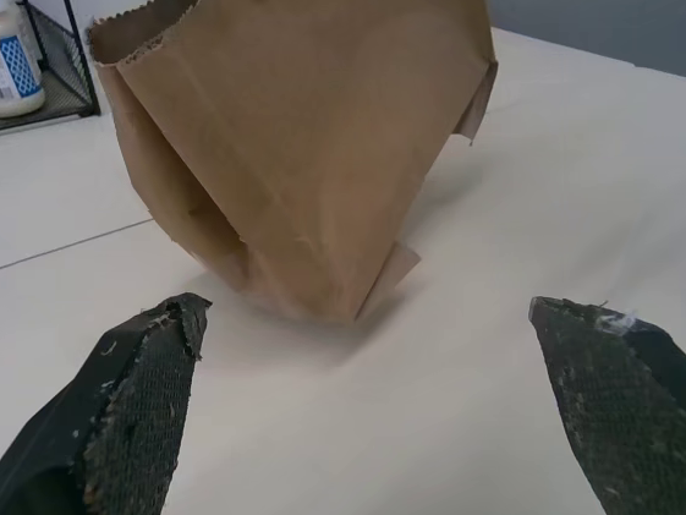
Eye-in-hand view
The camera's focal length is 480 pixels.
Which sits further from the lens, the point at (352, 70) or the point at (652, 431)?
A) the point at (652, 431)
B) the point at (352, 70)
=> B)
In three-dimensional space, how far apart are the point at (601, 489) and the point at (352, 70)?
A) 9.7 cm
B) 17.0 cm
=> B)
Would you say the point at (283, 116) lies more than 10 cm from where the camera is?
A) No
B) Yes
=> B)
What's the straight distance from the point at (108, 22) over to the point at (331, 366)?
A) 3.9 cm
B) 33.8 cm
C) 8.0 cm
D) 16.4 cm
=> D)
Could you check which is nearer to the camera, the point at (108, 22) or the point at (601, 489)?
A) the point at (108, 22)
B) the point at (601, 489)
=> B)
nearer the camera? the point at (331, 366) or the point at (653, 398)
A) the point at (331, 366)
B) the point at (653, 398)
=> B)
